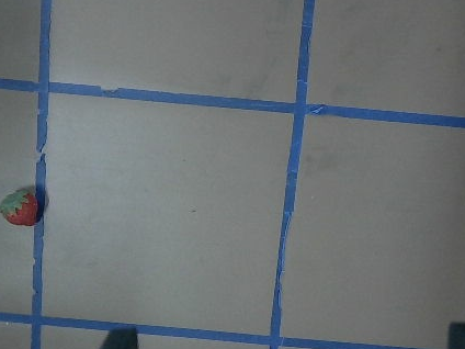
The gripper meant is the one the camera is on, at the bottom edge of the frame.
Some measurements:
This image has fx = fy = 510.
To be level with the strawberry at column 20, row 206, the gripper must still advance 310 mm.
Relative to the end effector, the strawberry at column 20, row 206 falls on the left.
